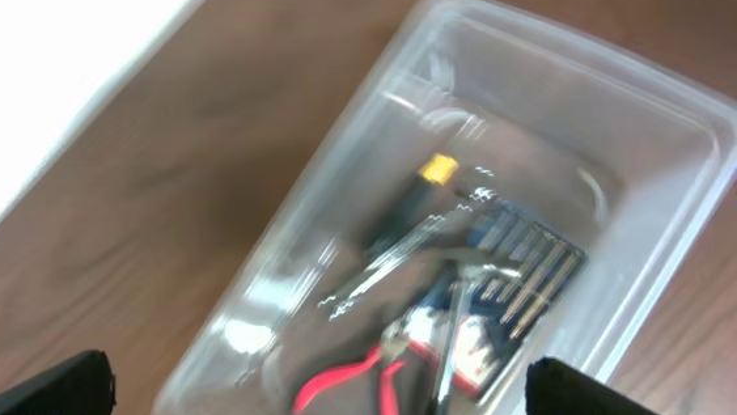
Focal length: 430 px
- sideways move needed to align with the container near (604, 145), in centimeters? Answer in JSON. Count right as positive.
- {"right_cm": 19.3}
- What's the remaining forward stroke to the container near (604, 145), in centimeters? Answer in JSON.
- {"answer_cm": 21.1}
